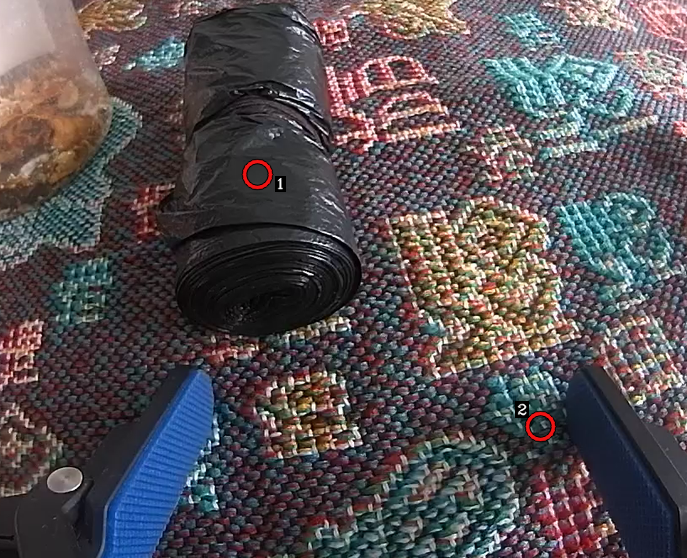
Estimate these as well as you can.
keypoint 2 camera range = 11.3 cm
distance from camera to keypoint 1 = 11.7 cm
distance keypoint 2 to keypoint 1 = 8.9 cm
